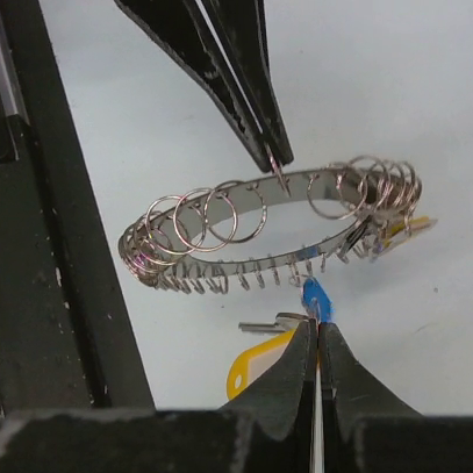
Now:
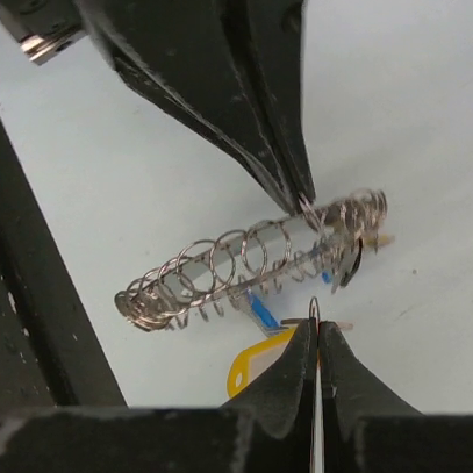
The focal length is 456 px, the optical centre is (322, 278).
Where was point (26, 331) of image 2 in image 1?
[67, 304]
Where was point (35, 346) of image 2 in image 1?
[73, 319]
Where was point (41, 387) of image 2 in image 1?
[73, 357]
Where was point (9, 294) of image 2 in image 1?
[57, 269]
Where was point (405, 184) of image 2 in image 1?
[434, 205]
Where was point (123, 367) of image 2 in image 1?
[149, 349]
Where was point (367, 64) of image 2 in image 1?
[409, 90]
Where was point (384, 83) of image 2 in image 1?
[423, 109]
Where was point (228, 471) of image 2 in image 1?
on the gripper
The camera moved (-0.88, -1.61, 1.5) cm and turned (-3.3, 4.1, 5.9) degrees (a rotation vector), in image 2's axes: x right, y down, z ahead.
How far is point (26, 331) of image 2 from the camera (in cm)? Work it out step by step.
In image 1: (67, 304)
Lens distortion: too large to triangulate
Depth by eye: about 32.7 cm
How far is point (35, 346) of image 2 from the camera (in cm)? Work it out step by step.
In image 1: (73, 319)
Lens distortion: small
With the camera's turn undone = (73, 319) rotated by (3.3, -4.1, -5.9) degrees = (35, 322)
Shift in y = 322 - 346 = -24 px
Pixels from centre = 322 - 278 = 44 px
Depth = (focal length * move down - pixels from centre * move ahead) / shift = (456 * (-1.61) - 44 * 1.5) / (-24) = (-734.16 - 66) / (-24) = -800.16 / (-24) = 33.3 cm
